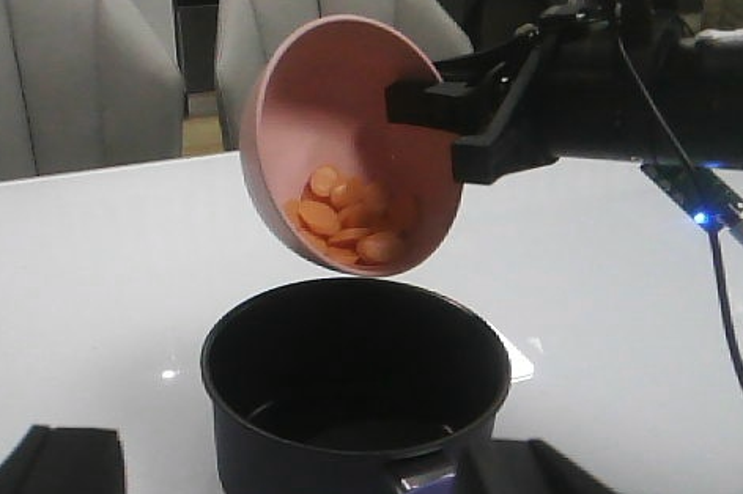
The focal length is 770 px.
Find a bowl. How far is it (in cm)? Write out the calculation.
Position in the image: (317, 101)
Opposite edges: (336, 16), (360, 275)
Size in the image = √((360 - 336)² + (275 - 16)²) = 260 px
Real size ≈ 12.7 cm
Distance = focal length · real size / size in the image = 770 · 12.7 / 260 = 37.6 cm
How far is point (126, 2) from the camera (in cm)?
123.1
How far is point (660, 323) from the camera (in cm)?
59.9
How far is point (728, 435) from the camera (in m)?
0.486
